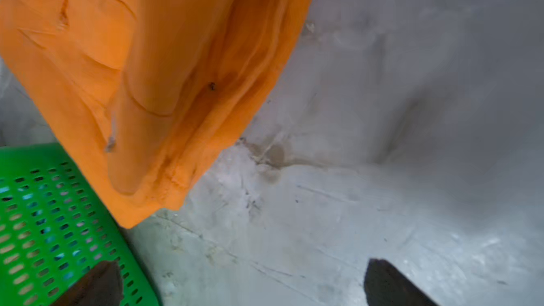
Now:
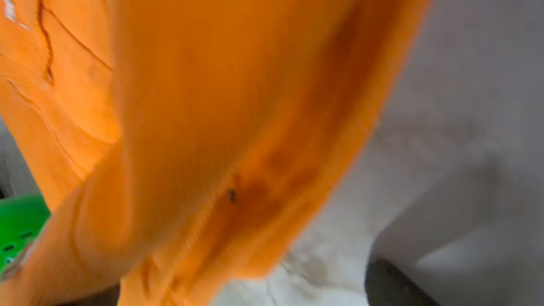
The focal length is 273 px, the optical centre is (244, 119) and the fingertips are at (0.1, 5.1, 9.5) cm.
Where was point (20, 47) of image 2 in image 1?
out of view
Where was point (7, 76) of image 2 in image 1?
[21, 27]
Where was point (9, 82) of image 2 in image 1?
[23, 33]
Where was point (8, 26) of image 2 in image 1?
out of view
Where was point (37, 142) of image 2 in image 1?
[47, 86]
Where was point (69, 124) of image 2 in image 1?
[81, 59]
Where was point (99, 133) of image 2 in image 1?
[108, 60]
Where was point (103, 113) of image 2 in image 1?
[111, 40]
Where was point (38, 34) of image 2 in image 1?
out of view
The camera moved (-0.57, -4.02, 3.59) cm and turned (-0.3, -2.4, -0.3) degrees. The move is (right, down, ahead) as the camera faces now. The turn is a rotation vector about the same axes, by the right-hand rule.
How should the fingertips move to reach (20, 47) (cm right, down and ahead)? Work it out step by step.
Same point in image 1: out of view, so can't triangulate
Depth by eye ≈ 14.4 cm
Right of the camera ≈ -11.9 cm
Down from the camera ≈ -3.5 cm
Offset = (right, down, depth) − fingertips = (-11.9, -3.5, 14.4) − (0.1, 5.1, 9.5) = (-12.0, -8.6, 4.9) cm
Between the fingers? no
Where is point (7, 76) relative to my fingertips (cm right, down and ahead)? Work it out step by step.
Same point in image 1: (21, 27)
Lens distortion: small, but non-square pixels can throw off triangulation
Depth by eye ≈ 16.8 cm
Right of the camera ≈ -14.7 cm
Down from the camera ≈ -2.4 cm
Offset = (right, down, depth) − fingertips = (-14.7, -2.4, 16.8) − (0.1, 5.1, 9.5) = (-14.8, -7.5, 7.3) cm
Between the fingers? no
